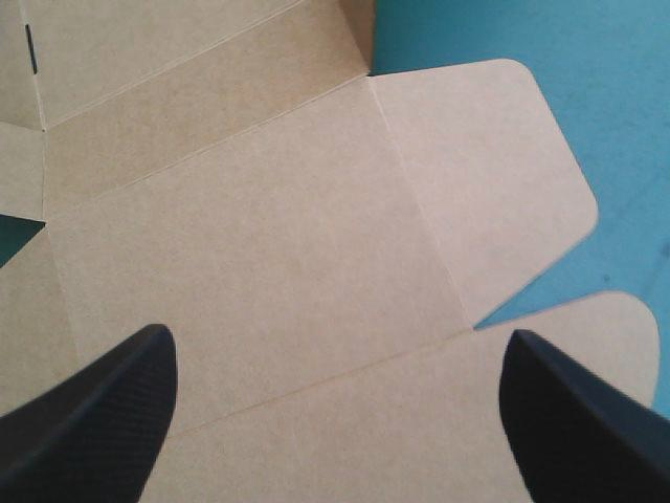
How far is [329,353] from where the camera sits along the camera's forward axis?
0.338m

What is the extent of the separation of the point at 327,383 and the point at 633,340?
7.16 inches

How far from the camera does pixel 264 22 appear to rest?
16.44 inches

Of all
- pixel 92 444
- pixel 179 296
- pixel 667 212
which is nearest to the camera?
pixel 92 444

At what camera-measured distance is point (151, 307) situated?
0.379 m

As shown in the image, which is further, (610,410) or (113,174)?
(113,174)

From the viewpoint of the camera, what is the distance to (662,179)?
313 millimetres

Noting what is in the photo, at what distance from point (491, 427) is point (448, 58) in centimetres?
24.5

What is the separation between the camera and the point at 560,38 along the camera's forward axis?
35.1 centimetres

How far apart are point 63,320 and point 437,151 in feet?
0.999

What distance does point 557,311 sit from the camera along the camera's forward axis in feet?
1.019

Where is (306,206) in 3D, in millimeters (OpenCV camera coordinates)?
(-20, -14, 369)

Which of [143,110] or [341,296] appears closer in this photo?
[341,296]

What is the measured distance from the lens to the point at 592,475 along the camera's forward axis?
0.084 metres

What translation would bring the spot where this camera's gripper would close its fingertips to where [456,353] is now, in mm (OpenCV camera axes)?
(74, 46, 197)

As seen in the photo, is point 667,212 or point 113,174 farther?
point 113,174

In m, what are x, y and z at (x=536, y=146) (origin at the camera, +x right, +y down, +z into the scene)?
(0.132, -0.052, 0.338)

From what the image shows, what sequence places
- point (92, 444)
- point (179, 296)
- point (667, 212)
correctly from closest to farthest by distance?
point (92, 444) → point (667, 212) → point (179, 296)

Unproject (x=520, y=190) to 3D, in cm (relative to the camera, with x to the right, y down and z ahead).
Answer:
(12.0, -2.4, 33.3)

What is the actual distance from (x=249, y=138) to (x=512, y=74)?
7.61 inches

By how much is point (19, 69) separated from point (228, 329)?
1.048 ft

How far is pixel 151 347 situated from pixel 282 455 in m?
0.253

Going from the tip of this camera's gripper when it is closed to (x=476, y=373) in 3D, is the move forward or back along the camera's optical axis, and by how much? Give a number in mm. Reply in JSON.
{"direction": "forward", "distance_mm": 191}

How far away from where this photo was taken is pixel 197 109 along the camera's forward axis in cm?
41.3

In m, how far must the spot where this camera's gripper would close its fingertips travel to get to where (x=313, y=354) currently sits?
0.224

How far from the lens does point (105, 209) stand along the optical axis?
411 mm

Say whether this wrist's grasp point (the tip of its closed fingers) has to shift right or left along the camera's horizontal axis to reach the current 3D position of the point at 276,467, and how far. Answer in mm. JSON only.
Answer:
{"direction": "left", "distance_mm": 37}
